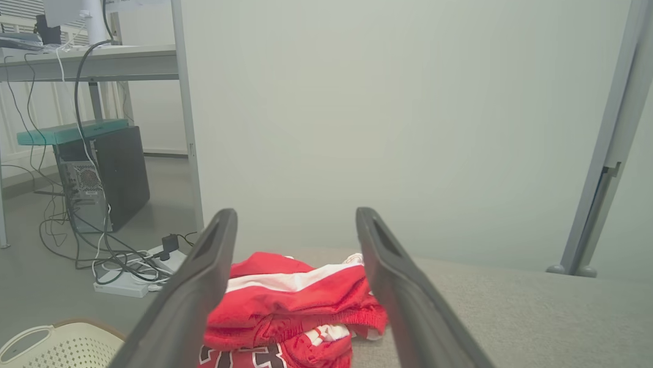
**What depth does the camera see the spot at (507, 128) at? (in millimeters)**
699 millimeters.

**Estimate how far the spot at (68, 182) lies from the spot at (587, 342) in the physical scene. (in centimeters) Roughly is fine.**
175 centimeters.

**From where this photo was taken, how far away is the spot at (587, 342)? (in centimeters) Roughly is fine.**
34 centimeters.

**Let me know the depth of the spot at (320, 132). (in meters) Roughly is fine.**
0.76 meters.

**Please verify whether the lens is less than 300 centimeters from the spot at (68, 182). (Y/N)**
Y.

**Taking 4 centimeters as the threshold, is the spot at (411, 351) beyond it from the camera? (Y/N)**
Y.

